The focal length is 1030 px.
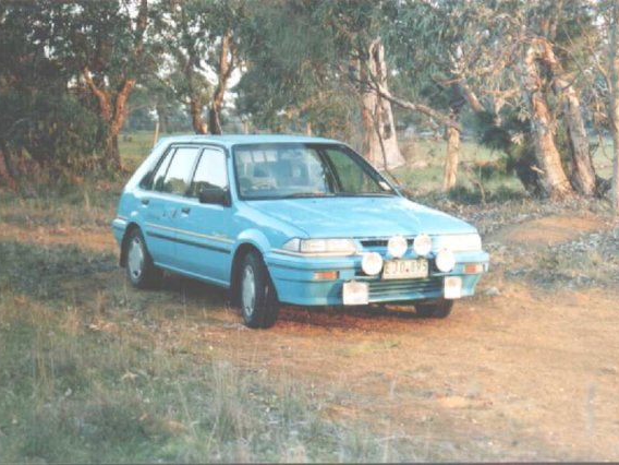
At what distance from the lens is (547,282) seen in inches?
452

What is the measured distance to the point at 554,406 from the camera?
642cm

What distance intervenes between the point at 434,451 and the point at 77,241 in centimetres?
1038

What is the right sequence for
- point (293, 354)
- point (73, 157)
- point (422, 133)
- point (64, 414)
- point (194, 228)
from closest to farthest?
point (64, 414) → point (293, 354) → point (194, 228) → point (73, 157) → point (422, 133)

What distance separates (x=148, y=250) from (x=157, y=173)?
0.80 m

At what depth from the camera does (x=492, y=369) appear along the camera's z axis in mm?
7366

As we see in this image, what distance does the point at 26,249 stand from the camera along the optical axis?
13.5 meters

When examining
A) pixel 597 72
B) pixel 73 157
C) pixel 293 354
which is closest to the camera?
pixel 293 354

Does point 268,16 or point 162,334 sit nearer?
point 162,334

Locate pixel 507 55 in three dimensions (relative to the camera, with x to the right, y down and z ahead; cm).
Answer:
(299, -268, 1556)

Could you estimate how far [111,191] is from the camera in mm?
23802

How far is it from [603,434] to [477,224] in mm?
11288

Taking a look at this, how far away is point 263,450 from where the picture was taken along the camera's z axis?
17.1 feet

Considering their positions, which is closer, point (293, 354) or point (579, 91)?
point (293, 354)

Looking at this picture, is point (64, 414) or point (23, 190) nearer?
point (64, 414)

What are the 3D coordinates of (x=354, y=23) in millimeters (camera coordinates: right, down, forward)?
(815, -3760, 18530)

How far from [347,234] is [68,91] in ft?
57.7

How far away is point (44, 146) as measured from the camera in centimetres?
2094

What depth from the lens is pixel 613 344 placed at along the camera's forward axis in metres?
8.48

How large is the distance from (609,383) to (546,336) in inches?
62.4

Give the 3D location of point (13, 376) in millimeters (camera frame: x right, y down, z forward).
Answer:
(-1834, 888, 6377)

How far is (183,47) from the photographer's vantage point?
26410 mm

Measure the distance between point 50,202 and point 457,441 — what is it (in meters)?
15.3
